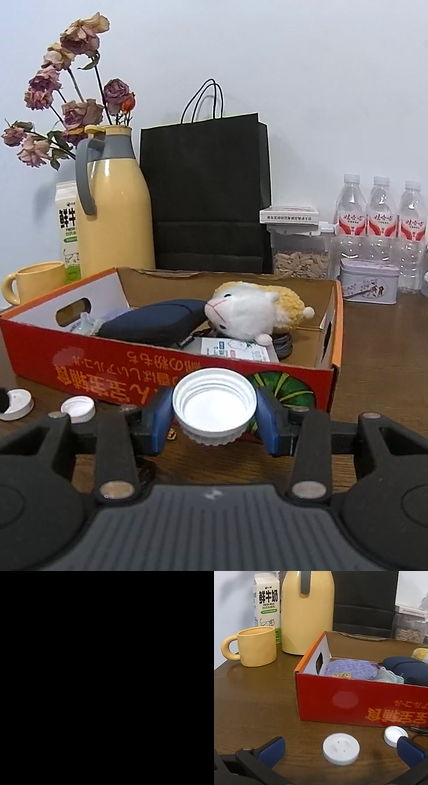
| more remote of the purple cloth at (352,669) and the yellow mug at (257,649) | The yellow mug. |
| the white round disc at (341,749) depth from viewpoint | 18cm. |
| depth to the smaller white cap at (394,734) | 19cm. |
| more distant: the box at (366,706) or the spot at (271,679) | The spot at (271,679). |
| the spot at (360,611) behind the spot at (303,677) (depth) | 32cm. |
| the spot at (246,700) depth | 27cm. |
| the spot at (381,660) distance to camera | 41cm. |
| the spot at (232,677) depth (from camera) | 35cm. |
